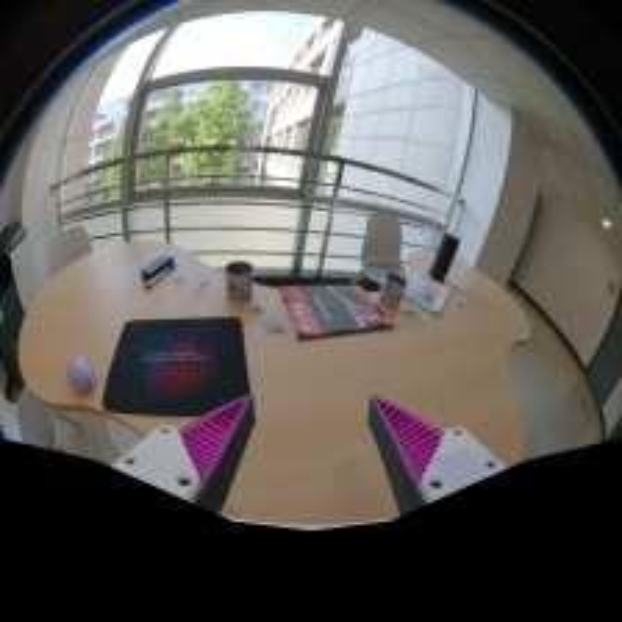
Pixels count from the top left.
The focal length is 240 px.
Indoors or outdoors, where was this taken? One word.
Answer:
Indoors
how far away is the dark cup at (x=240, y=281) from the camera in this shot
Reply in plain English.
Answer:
The distance from the camera to the dark cup at (x=240, y=281) is 56.4 centimetres.
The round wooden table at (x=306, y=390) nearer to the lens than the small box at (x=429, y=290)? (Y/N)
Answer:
Y
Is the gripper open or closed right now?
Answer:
Open, jaws apart
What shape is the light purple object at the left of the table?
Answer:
It's a rounded, egg-like shape.
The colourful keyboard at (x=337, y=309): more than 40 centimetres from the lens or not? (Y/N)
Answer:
Y
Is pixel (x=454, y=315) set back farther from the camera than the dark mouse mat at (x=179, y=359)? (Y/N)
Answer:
Y
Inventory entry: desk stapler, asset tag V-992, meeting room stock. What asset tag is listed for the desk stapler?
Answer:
The desk stapler's asset tag is V-992.
